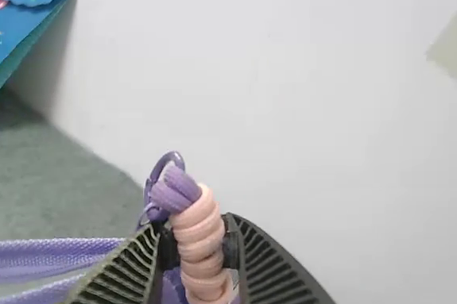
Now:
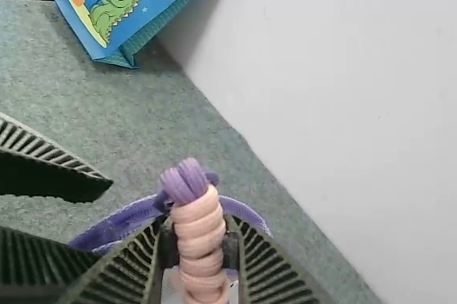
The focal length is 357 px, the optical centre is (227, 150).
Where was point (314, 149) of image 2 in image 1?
[197, 167]
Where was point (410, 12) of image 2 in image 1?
[244, 22]
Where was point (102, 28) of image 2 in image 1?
out of view
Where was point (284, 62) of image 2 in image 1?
[147, 89]
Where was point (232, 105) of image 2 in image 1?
[107, 143]
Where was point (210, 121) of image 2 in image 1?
[85, 165]
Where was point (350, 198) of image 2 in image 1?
[241, 205]
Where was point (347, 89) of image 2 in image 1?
[211, 102]
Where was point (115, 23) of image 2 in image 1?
out of view
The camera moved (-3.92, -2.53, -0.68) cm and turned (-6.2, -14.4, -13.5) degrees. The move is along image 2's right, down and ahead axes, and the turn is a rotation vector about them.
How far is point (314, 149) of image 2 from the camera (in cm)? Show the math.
Match in image 1: (197, 167)
Lens distortion: small
With the camera's turn undone = (197, 167) rotated by (6.2, 14.4, 13.5) degrees = (288, 132)
Parallax in x = 288 - 314 = -26 px
Pixels from centre = 288 - 227 = 61 px
Depth = (focal length * move right - pixels from centre * move ahead) / parallax = (357 * (-3.92) - 61 * (-0.68)) / (-26) = (-1399.44 - (-41.48)) / (-26) = -1357.96 / (-26) = 52.2 cm
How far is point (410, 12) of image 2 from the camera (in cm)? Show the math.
Match in image 1: (244, 22)
Lens distortion: small
With the camera's turn undone = (244, 22) rotated by (6.2, 14.4, 13.5) degrees = (378, -13)
Parallax in x = 378 - 410 = -32 px
Pixels from centre = 378 - 227 = 151 px
Depth = (focal length * move right - pixels from centre * move ahead) / parallax = (357 * (-3.92) - 151 * (-0.68)) / (-32) = (-1399.44 - (-102.68)) / (-32) = -1296.76 / (-32) = 40.5 cm
